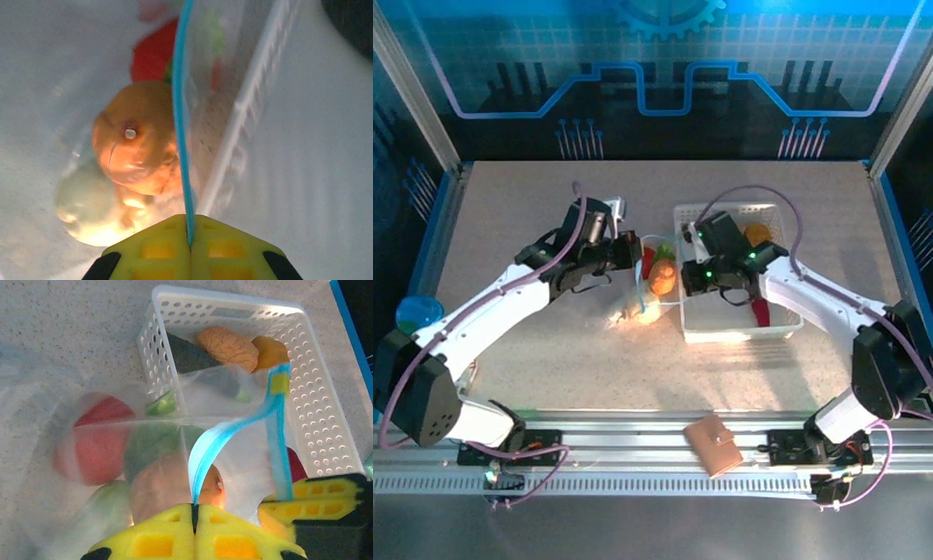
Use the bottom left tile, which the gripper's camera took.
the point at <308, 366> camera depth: 40.3 cm.
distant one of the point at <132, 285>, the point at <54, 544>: The point at <132, 285>.
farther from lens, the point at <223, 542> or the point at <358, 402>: The point at <358, 402>.
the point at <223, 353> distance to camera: 35.2 cm.
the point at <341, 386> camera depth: 54.1 cm.
